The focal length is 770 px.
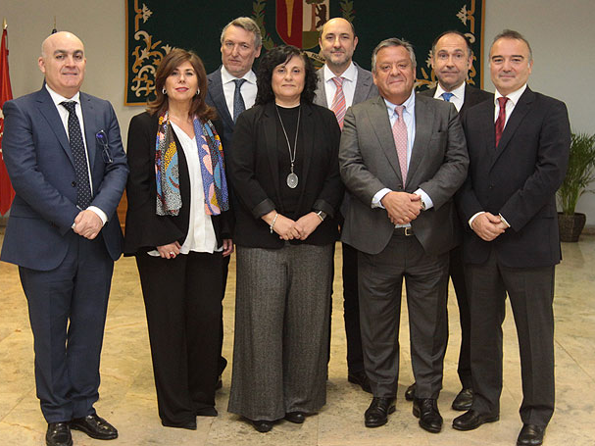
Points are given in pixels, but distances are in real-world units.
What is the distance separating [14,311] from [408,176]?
3.37 meters

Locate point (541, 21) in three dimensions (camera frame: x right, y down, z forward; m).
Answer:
(2.90, -2.40, 9.12)

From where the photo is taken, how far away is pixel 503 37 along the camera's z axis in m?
3.26

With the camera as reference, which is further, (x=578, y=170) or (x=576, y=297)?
(x=578, y=170)

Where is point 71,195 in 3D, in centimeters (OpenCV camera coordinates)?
(-94, -11, 316)

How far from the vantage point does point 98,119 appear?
3.27m

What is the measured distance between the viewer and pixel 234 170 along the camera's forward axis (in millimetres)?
3375

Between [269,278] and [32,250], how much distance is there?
3.29 ft

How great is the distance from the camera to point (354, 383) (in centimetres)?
403

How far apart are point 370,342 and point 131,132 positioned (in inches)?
56.4

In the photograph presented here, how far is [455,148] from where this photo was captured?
3365 millimetres

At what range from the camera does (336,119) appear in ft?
12.0

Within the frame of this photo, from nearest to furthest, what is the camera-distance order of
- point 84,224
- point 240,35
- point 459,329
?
point 84,224 → point 240,35 → point 459,329

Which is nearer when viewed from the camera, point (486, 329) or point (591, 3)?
point (486, 329)

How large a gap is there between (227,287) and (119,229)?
10.3 ft

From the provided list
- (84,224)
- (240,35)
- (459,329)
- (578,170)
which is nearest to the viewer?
(84,224)

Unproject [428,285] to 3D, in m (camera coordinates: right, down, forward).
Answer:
(0.59, 0.28, 3.43)

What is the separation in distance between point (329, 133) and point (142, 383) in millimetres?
1677

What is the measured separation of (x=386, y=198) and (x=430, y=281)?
46cm

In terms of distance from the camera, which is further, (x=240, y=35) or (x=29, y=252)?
(x=240, y=35)

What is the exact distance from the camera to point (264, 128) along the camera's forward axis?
3.39 meters

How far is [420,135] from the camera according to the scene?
3362 millimetres

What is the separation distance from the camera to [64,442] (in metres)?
3.19
